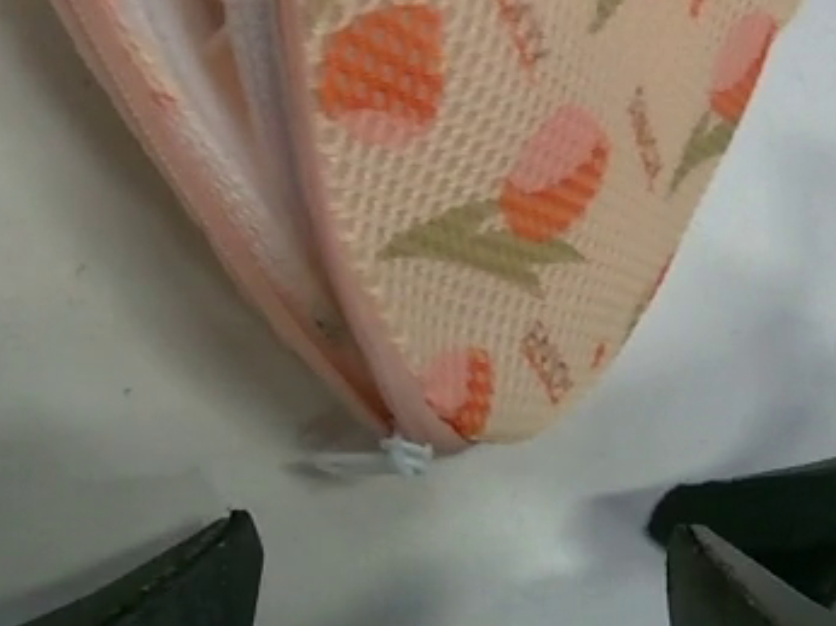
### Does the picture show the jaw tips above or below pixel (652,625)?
Above.

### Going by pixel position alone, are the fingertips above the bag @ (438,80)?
No.

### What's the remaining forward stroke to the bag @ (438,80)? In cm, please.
About 3.7 cm.

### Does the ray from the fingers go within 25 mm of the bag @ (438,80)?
No.

